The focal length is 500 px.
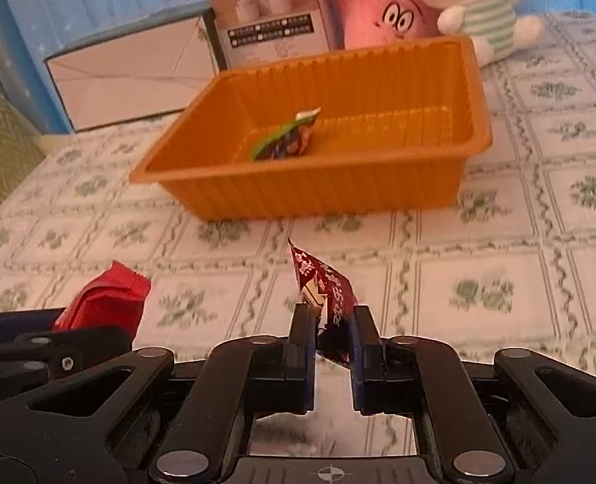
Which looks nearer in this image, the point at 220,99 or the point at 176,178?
the point at 176,178

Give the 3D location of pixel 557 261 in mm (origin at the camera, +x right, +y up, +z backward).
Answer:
(166, -15, -296)

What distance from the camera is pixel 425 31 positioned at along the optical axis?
56.1 cm

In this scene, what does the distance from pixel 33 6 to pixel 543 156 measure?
4.443ft

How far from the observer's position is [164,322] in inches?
13.97

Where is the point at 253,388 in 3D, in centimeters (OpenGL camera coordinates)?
(-0.8, -2.6, -8.8)

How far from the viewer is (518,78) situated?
1.617 feet

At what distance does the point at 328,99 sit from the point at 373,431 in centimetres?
35.8

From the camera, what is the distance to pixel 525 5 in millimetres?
653

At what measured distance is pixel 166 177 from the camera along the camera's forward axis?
0.375 meters

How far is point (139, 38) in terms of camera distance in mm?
606

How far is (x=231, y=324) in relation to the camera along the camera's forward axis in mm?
337

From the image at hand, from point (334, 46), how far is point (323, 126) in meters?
0.157

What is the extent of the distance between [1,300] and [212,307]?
240mm

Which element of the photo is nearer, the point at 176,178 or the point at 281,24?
the point at 176,178

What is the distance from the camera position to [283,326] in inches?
12.73

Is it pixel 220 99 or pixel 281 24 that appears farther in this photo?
pixel 281 24
